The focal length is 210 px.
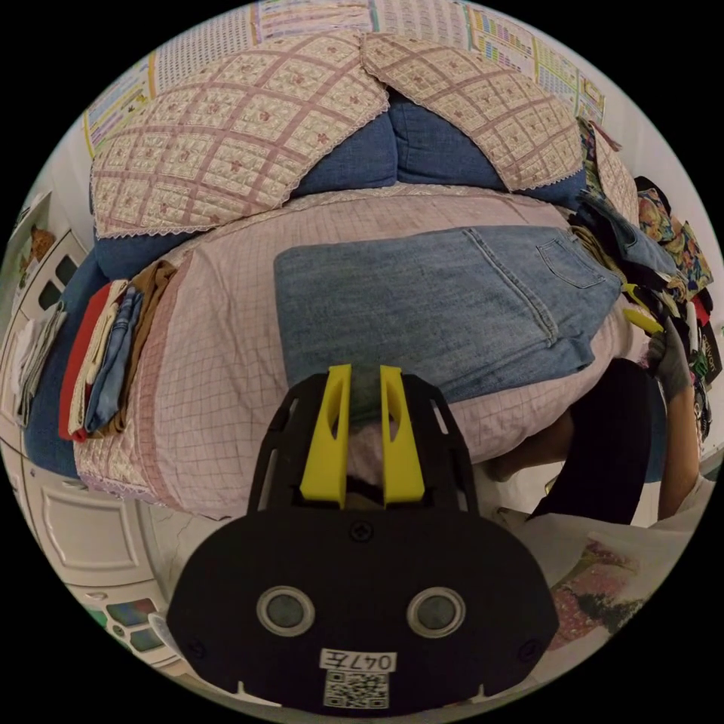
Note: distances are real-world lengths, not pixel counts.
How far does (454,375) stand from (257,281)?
0.426m

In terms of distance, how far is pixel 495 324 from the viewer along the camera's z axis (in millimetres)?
316

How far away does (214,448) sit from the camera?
0.274 meters

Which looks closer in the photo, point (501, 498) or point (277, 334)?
point (277, 334)

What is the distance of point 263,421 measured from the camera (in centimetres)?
28.3

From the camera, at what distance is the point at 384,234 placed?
1.484 feet

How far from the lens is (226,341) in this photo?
340 millimetres

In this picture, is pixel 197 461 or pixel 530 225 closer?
pixel 197 461

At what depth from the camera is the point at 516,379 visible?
0.955ft

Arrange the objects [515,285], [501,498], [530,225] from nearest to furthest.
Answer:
1. [515,285]
2. [530,225]
3. [501,498]

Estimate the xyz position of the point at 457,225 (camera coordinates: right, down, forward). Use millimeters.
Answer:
(258, -393, 476)

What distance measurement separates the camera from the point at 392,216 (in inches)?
19.48

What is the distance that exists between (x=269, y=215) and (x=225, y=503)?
0.785 metres

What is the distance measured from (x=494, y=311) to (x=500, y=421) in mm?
191

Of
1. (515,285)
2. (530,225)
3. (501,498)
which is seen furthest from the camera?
(501,498)

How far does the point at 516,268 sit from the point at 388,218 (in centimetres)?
35.4

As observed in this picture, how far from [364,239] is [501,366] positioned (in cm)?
39.7

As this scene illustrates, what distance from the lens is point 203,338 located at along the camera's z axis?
0.348 metres

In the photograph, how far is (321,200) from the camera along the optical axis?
1.883 ft

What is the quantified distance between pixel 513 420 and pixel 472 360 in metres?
0.134

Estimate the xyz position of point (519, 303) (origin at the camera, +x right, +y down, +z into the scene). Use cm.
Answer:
(29.9, -12.4, 33.4)

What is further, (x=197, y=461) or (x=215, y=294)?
(x=215, y=294)

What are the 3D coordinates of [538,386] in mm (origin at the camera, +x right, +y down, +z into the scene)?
(304, 32, 297)
